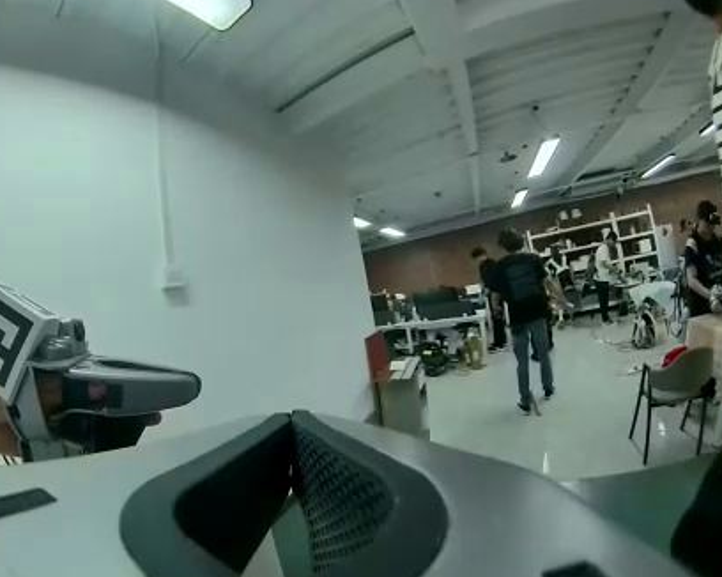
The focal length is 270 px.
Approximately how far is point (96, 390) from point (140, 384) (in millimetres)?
35

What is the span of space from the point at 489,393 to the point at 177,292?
359.0 centimetres

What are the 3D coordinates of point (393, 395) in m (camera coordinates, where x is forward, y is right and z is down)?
(2.311, 0.310, 0.931)

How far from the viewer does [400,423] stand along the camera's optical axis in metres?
2.31

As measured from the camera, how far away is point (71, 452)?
11.6 centimetres

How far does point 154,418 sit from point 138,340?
86.9 centimetres

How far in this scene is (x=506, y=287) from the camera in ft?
8.61

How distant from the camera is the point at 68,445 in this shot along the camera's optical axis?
0.11m

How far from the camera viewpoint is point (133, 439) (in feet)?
0.55

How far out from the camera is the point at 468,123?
242.3 centimetres

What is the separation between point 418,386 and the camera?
7.391 ft

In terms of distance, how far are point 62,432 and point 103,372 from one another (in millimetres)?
71

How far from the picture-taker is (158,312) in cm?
85.3

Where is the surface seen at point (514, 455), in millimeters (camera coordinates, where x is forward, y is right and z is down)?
(2035, 1364, 1388)

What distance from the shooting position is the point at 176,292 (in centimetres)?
92.5

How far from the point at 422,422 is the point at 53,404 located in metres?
2.53

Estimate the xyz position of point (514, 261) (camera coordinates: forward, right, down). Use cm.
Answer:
(255.8, 149.9, -25.3)
